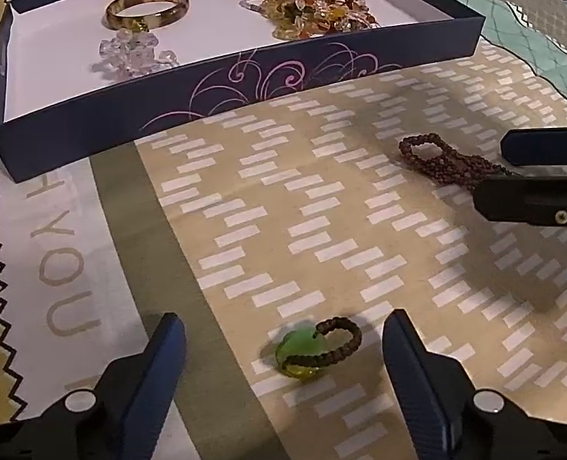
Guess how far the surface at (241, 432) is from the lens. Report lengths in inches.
4.3 in.

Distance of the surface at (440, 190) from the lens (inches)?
6.8 in.

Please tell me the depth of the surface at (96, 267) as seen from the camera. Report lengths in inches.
5.5 in.

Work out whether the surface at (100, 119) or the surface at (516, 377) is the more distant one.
The surface at (100, 119).

